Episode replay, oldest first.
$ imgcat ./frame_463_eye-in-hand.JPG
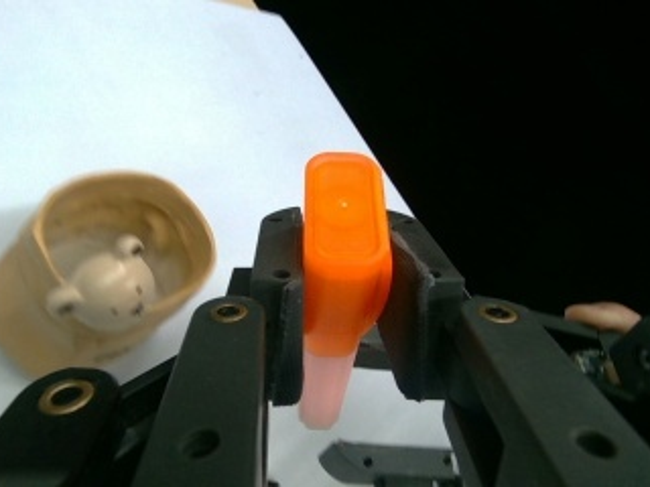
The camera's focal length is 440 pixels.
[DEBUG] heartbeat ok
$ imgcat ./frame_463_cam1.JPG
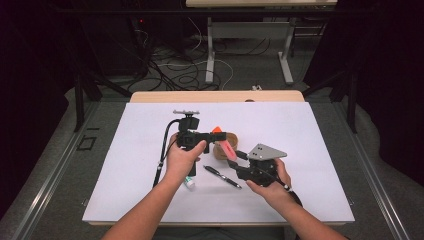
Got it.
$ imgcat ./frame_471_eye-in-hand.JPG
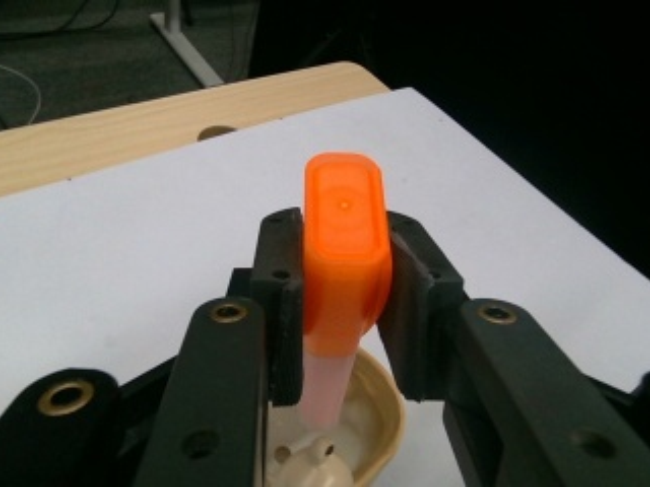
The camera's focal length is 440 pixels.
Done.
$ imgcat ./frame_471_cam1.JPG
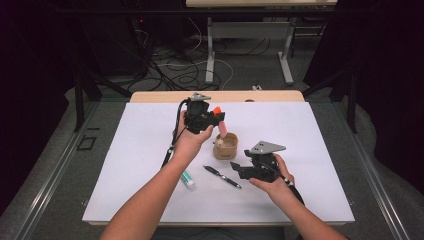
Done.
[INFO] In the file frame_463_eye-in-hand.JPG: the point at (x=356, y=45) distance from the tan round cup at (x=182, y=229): 34 inches
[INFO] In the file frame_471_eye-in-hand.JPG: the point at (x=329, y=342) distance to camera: 4 inches
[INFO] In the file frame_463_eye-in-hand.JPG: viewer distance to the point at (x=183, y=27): 16 inches
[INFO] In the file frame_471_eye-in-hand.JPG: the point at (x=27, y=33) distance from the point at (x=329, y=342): 74 inches
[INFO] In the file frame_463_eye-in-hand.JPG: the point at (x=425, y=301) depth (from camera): 3 inches
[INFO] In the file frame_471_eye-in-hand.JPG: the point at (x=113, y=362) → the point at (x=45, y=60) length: 62 inches
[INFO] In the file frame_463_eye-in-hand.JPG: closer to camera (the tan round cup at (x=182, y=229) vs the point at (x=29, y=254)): the point at (x=29, y=254)
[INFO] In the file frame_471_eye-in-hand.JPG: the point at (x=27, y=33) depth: 58 inches
